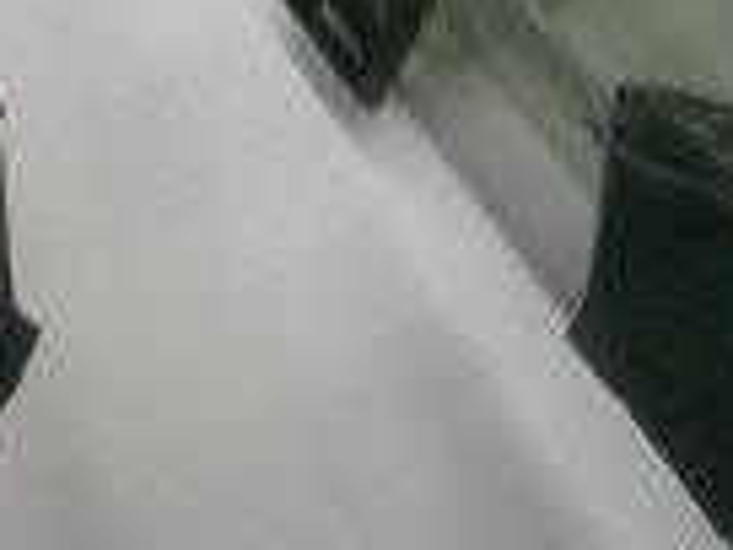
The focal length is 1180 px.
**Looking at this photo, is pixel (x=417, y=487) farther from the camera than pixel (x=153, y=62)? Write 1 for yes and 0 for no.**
0

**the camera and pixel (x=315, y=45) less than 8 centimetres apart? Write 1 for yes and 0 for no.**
0

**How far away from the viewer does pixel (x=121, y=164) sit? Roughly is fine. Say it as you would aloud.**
Nineteen centimetres

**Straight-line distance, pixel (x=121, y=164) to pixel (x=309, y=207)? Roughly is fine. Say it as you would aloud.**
Three centimetres

